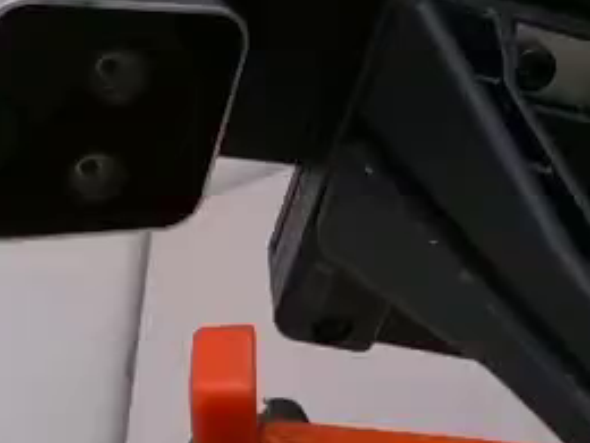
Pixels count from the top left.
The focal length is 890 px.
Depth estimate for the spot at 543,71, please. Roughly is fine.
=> approximately 0.13 m
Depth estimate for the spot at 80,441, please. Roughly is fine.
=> approximately 0.73 m
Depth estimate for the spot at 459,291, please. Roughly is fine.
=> approximately 0.12 m
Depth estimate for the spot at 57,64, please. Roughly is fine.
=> approximately 0.13 m
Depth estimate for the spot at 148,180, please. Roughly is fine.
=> approximately 0.15 m
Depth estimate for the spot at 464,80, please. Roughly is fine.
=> approximately 0.12 m
